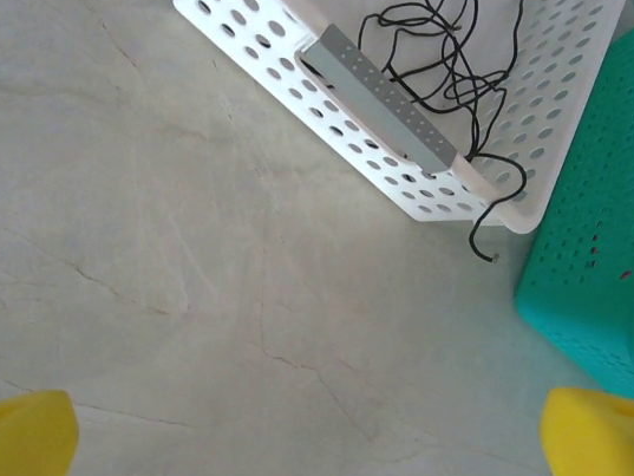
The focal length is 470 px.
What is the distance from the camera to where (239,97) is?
245mm

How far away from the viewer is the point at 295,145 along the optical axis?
10.29 inches

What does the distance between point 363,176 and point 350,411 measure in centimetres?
14.0

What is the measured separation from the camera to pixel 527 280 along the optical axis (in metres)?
0.34

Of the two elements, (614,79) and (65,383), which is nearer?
(65,383)

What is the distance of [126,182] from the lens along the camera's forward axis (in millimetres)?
215

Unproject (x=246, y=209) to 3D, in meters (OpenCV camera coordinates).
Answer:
(-0.038, -0.015, 0.245)

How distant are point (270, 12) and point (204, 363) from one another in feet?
0.54

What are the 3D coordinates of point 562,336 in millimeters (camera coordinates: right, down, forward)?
(167, 67, 318)

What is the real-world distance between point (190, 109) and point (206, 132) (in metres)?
0.01

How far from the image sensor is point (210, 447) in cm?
23.0

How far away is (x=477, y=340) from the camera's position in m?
0.33

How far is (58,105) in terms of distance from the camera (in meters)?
0.20

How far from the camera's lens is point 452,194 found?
0.24m

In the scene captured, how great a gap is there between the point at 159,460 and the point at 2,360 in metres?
0.08

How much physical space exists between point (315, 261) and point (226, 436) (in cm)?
10.4

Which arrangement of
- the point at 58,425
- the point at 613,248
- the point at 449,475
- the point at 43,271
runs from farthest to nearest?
the point at 449,475 > the point at 613,248 > the point at 43,271 > the point at 58,425

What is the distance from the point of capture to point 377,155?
24.6cm

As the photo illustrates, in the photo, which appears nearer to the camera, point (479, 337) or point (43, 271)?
point (43, 271)

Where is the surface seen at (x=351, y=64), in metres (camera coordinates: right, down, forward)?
(0.013, -0.067, 0.180)

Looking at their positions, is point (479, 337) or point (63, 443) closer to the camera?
point (63, 443)

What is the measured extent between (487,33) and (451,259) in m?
0.17

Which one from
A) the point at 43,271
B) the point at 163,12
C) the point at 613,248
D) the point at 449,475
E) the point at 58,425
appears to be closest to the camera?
the point at 58,425
